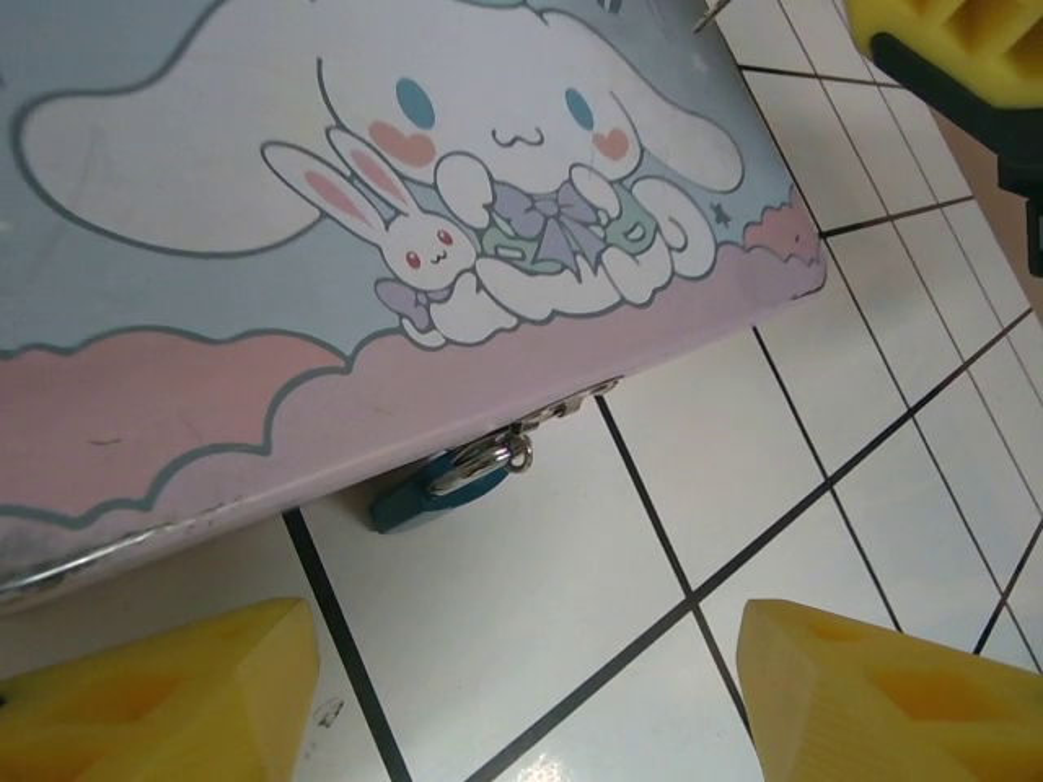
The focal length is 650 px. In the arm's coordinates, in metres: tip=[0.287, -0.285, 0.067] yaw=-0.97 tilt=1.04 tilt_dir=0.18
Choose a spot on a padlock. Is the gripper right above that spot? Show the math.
Padlock: pixel (427, 494)
Going straight down, the gripper lands at: (371, 649)
Offset right in the image ≈ 0.002 m
Offset up in the image ≈ 0.029 m
Image right, in the arm's axes = (cos(yaw), sin(yaw)) = (cos(-0.97), sin(-0.97)) = (0.565, -0.825)
Image up, in the arm's axes = (-sin(yaw), cos(yaw)) = (0.825, 0.565)
Move = offset right × image right + offset up × image up = 0.002 × (0.565, -0.825) + 0.029 × (0.825, 0.565) = (0.025, 0.015) m
Goal = tip + move = (0.287, -0.285) + (0.025, 0.015) = (0.312, -0.270) m
Length of the move = √(0.025² + 0.015²) = 0.029 m
Lined up (within 0.02 m)? 0.029 ≥ 0.02, so no
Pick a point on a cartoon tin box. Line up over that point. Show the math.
Cartoon tin box: pixel (246, 263)
Going straight down, the gripper lands at: (371, 649)
Offset right in the image ≈ -0.050 m
Offset up in the image ≈ 0.032 m
Image right, in the arm's axes = (cos(yaw), sin(yaw)) = (cos(-0.97), sin(-0.97)) = (0.565, -0.825)
Image up, in the arm's axes = (-sin(yaw), cos(yaw)) = (0.825, 0.565)
Move = offset right × image right + offset up × image up = -0.050 × (0.565, -0.825) + 0.032 × (0.825, 0.565) = (-0.002, 0.059) m
Goal = tip + move = (0.287, -0.285) + (-0.002, 0.059) = (0.285, -0.226) m
Length of the move = √((-0.002)² + 0.059²) = 0.059 m
Lined up to begin with (within 0.02 m)? 0.059 ≥ 0.02, so no
